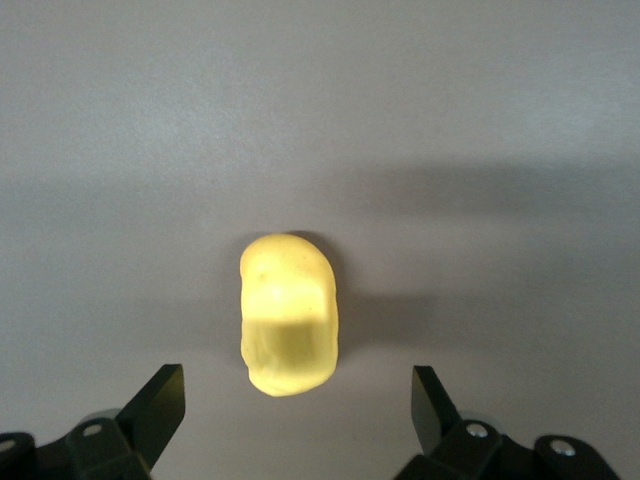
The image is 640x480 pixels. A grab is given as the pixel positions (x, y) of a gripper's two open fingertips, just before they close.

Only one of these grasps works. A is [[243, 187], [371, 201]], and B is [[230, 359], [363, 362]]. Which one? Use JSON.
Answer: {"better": "B", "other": "misses"}

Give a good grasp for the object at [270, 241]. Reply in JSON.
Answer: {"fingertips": [[232, 303], [356, 305]]}

